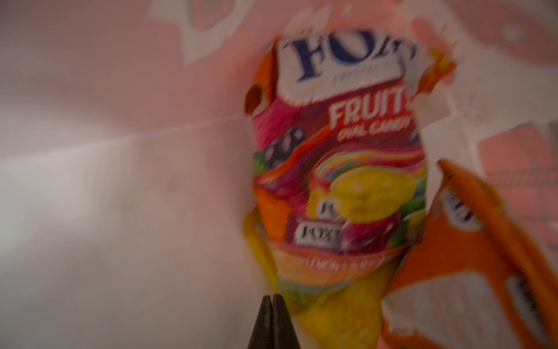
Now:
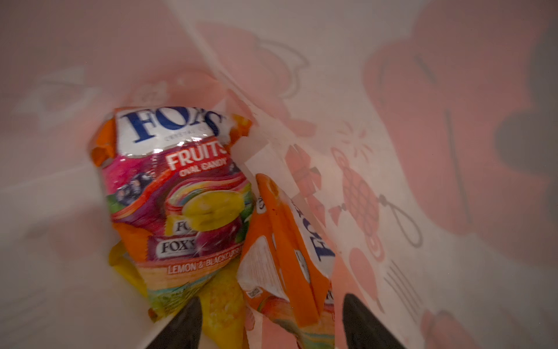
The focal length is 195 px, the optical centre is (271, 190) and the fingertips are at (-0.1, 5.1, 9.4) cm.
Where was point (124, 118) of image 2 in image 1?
[289, 46]
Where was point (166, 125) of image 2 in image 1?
[341, 57]
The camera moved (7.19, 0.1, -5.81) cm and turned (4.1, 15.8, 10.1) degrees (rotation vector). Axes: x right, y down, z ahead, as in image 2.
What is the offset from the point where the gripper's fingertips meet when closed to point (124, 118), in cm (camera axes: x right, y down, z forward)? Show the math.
Match in image 1: (289, 46)
Lens distortion: small
Without the rotation = (289, 46) rotated by (-4.1, -15.8, -10.1) degrees = (211, 66)
Disparity in x = 211 - 124 = 87 px
Pixels from centre = 211 - 271 = -60 px
Depth = (focal length · move right - pixels from centre · move ahead) / disparity = (195 · 7.19 - (-60) · (-5.81)) / 87 = (1402.05 - 348.6) / 87 = 1053.45 / 87 = 12.1 cm
Right of the camera ≈ -9.1 cm
Down from the camera ≈ -4.2 cm
Offset = (right, down, depth) - fingertips = (-9.1, -4.2, 12.1) - (-0.1, 5.1, 9.4) = (-9.0, -9.3, 2.7) cm
Between the fingers? no
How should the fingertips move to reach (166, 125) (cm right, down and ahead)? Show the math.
Match in image 1: (341, 57)
Lens distortion: small
Without the rotation = (341, 57) rotated by (-4.1, -15.8, -10.1) degrees = (262, 77)
Disparity in x = 262 - 166 = 96 px
Pixels from centre = 262 - 271 = -9 px
Depth = (focal length · move right - pixels from centre · move ahead) / disparity = (195 · 7.19 - (-9) · (-5.81)) / 96 = (1402.05 - 52.29) / 96 = 1349.76 / 96 = 14.1 cm
Right of the camera ≈ -7.5 cm
Down from the camera ≈ -4.4 cm
Offset = (right, down, depth) - fingertips = (-7.5, -4.4, 14.1) - (-0.1, 5.1, 9.4) = (-7.4, -9.5, 4.7) cm
Between the fingers? no
